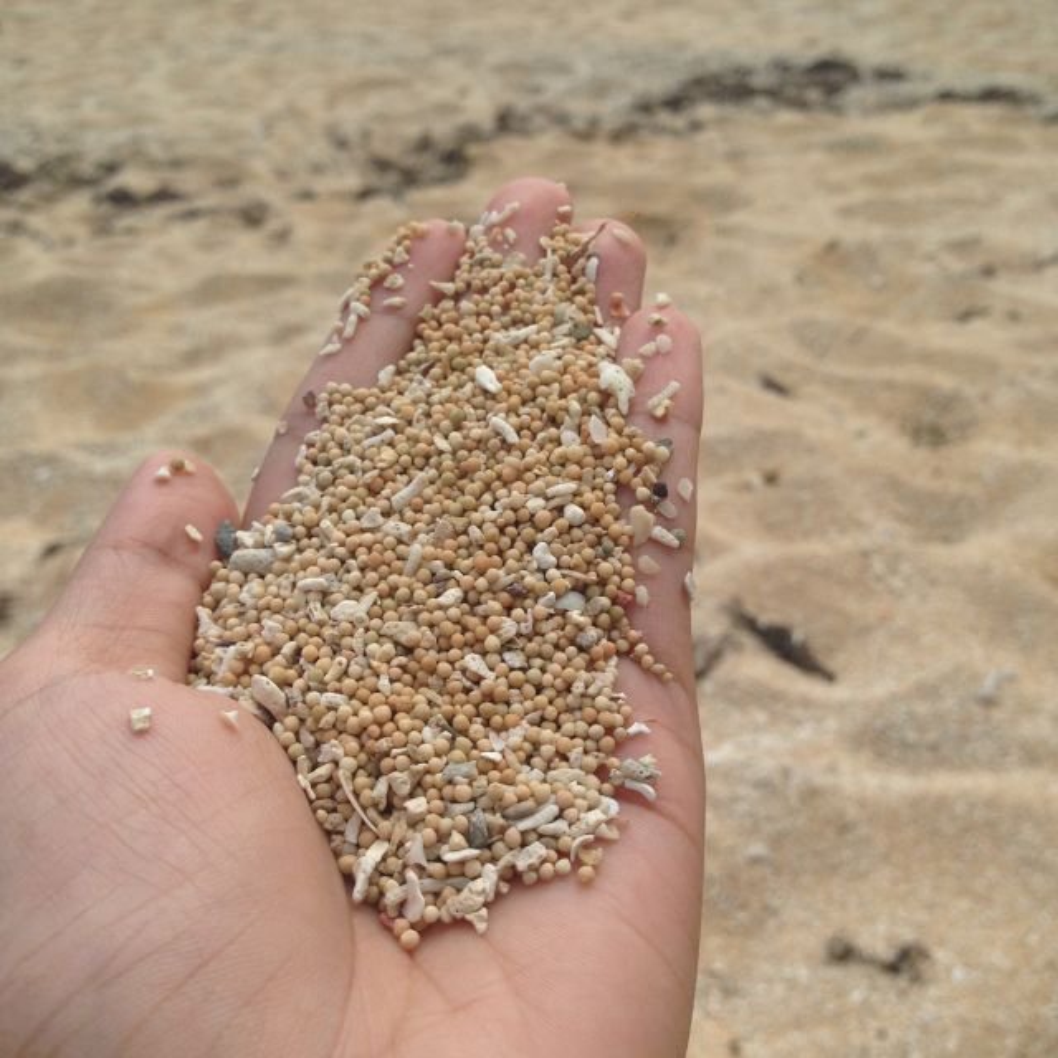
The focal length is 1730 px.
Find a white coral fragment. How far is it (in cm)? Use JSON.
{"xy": [367, 868], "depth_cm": 25.8}
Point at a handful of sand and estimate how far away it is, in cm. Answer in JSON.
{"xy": [457, 589], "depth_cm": 28.6}
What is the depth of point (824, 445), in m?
0.392
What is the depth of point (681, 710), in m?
0.284
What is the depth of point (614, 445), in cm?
29.8
